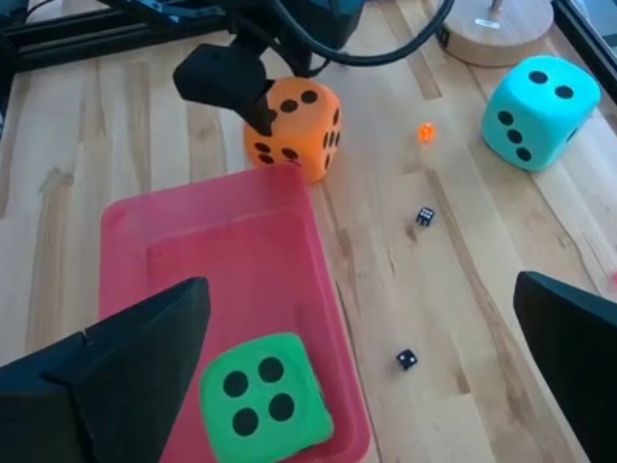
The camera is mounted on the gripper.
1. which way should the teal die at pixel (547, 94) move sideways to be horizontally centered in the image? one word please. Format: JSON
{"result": "left"}
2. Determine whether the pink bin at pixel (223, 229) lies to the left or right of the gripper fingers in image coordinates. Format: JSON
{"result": "left"}
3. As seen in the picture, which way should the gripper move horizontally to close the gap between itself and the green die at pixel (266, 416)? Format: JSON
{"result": "left"}
